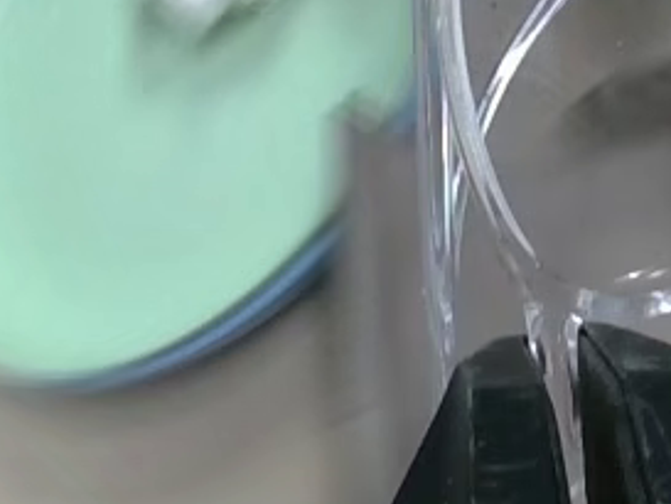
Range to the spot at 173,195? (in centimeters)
27.1 cm.

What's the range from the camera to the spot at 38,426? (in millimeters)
280 mm.

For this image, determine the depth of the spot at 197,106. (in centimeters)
28.0 cm.

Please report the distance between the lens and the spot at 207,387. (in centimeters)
24.9 cm.

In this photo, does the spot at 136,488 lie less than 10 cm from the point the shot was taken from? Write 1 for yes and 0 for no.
0

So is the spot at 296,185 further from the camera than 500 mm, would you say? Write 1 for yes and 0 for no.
0

